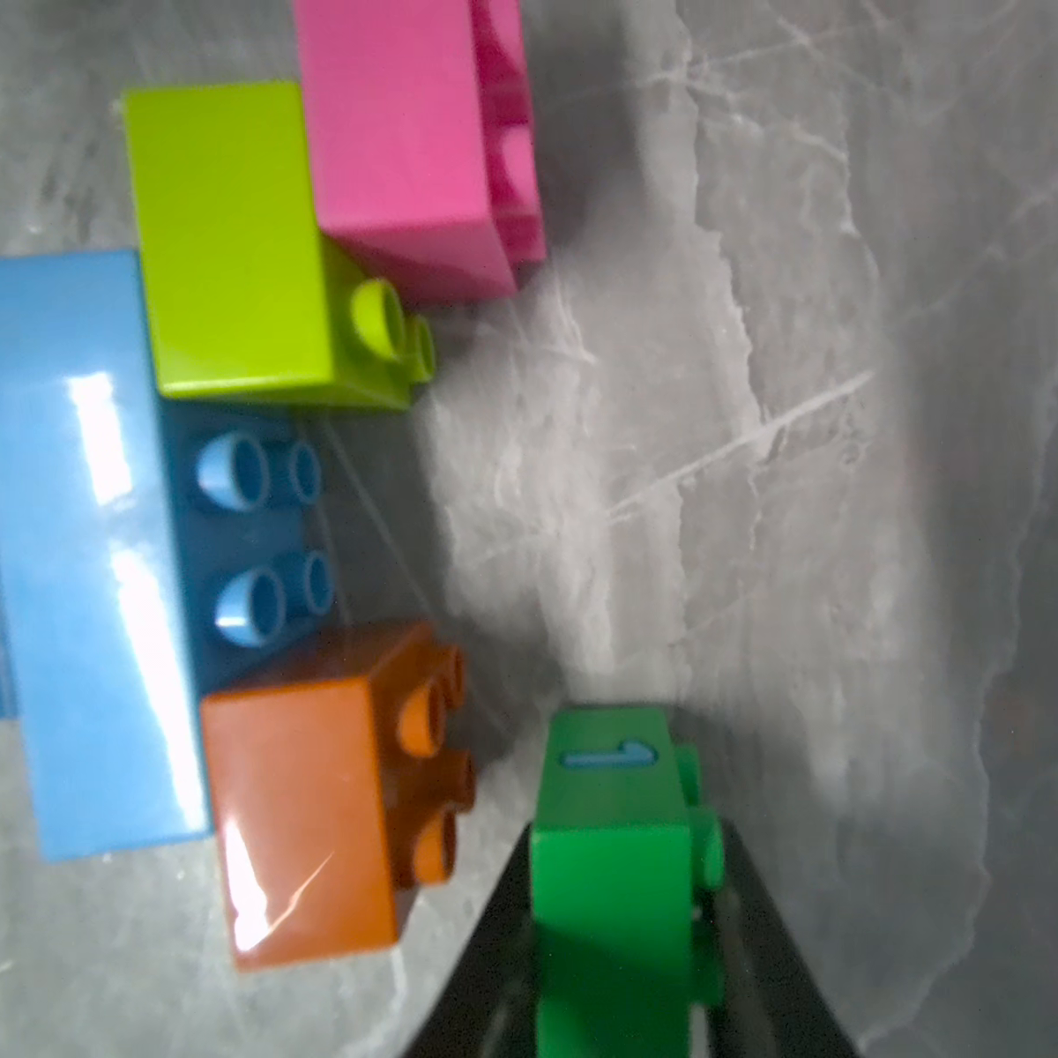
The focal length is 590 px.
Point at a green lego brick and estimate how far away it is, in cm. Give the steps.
Location: (627, 839)
Opposite edges: (532, 882), (721, 882)
Apparent size = 721 − 532 = 189 px
Physical size ≈ 2.4 cm
Distance from the camera = focal length × physical size ÷ apparent size = 590 × 2.4 ÷ 189 = 7.5 cm
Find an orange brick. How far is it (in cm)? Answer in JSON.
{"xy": [339, 784], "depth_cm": 6.9}
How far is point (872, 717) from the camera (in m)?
0.107
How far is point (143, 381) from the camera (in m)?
0.065
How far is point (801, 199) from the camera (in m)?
0.101
